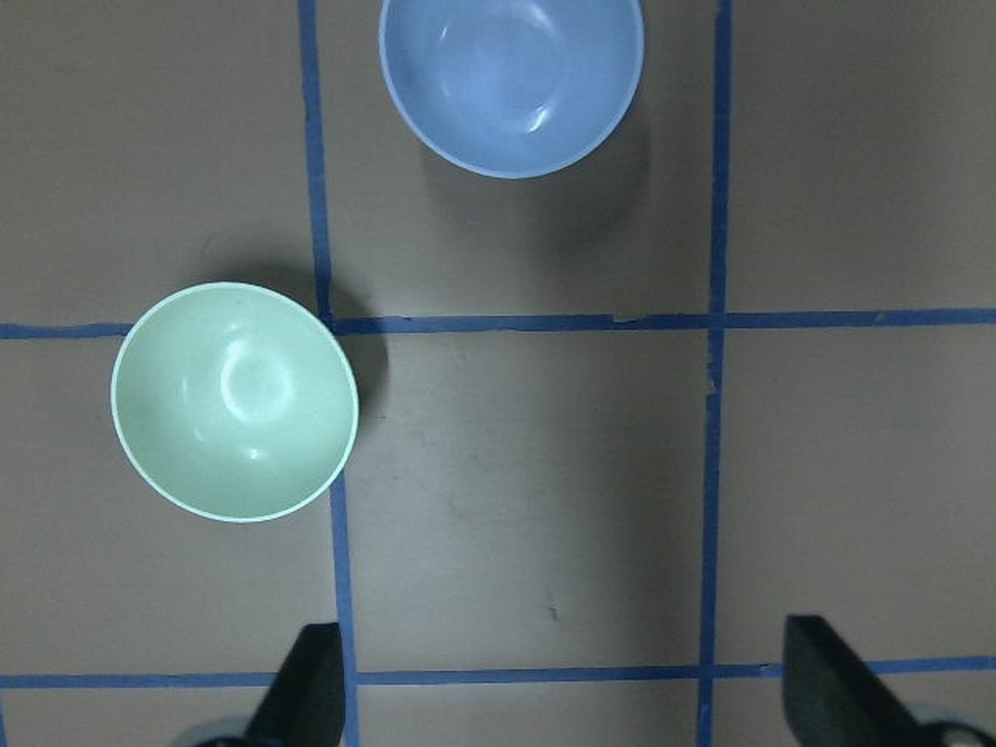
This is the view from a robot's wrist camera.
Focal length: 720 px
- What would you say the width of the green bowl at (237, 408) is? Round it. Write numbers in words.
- Thirteen centimetres
